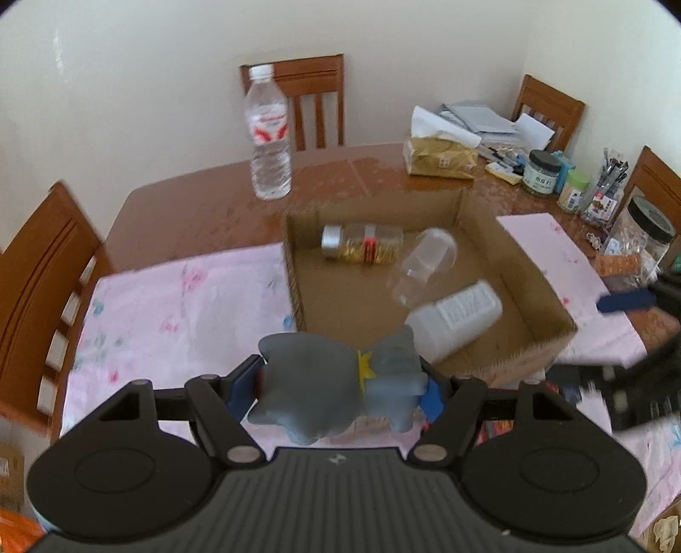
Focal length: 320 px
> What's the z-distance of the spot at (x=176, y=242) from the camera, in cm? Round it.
Somewhere near 44 centimetres.
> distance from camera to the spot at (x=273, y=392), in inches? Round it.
Somewhere near 5 inches.
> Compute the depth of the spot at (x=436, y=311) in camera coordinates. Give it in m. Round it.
0.25 metres, roughly.
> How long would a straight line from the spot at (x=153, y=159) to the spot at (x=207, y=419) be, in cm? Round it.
Somewhere around 136 centimetres.
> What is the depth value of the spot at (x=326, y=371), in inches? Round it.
I'd estimate 5 inches.
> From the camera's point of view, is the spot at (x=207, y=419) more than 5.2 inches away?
no
